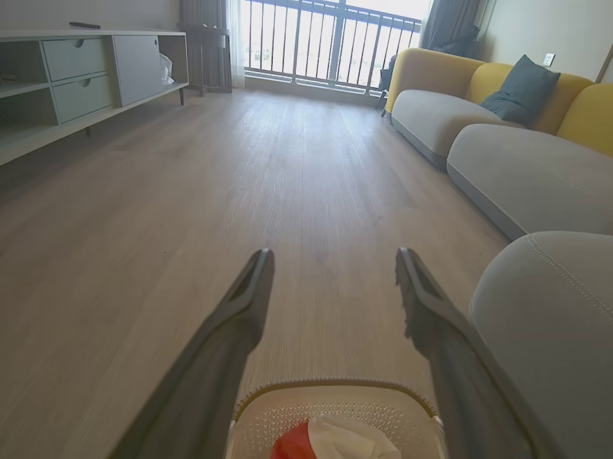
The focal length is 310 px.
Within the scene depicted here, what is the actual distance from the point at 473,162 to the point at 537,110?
63.5 centimetres

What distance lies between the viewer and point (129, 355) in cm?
68.1

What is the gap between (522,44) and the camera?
7.277 ft

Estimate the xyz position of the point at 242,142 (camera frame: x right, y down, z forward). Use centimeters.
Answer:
(-37.0, -51.1, 188.3)

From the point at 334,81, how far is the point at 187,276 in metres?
3.189

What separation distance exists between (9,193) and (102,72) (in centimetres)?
62.3

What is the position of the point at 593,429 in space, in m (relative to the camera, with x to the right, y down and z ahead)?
(0.368, 0.262, 0.356)

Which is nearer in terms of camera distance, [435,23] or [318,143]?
[318,143]

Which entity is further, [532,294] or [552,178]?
[552,178]

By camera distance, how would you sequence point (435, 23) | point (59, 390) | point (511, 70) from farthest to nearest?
point (435, 23), point (511, 70), point (59, 390)

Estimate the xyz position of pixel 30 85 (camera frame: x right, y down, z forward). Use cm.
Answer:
(-90.6, -47.6, 108.1)

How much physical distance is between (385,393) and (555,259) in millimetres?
364

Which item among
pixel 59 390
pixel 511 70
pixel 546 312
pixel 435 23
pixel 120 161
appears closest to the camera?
pixel 546 312

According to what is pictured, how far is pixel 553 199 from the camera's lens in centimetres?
94.1

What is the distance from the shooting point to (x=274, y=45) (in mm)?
3270

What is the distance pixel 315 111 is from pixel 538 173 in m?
2.118

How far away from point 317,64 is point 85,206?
295.4 centimetres

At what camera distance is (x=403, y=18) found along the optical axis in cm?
311.0

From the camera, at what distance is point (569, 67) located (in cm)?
176.3

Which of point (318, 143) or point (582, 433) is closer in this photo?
point (582, 433)

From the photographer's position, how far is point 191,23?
2.825 meters

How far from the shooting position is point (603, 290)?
40.8 centimetres

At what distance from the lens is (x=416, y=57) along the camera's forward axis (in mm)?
2492
